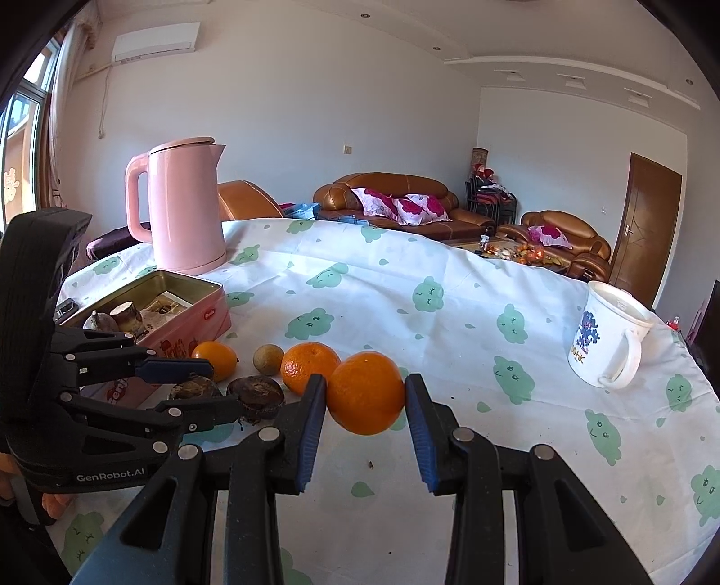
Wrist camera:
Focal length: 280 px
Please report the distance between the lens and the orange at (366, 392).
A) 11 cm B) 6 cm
A
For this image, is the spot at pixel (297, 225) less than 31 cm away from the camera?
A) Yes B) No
B
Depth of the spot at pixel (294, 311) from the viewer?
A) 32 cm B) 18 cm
A
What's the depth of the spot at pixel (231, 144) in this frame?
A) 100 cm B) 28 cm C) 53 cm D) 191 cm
D
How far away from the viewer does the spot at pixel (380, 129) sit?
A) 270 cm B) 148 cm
A
